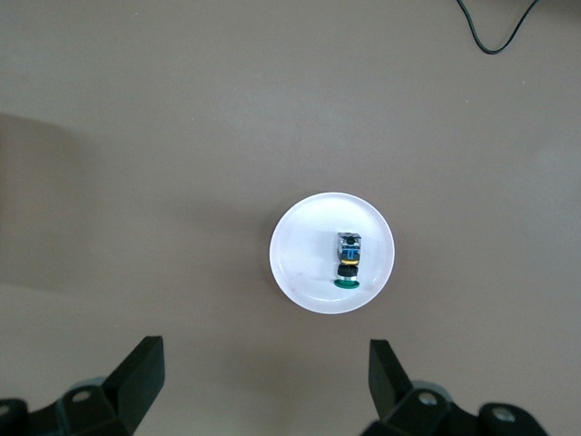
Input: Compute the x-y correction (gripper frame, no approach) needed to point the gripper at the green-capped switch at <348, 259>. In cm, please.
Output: right by 9.3 centimeters, down by 3.7 centimeters
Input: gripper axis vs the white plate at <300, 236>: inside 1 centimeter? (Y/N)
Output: N
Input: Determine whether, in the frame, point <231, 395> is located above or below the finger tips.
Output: below
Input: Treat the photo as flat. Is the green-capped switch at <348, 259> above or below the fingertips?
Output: above
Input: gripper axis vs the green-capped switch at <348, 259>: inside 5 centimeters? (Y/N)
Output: N
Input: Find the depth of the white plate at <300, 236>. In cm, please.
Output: 53.4 centimeters
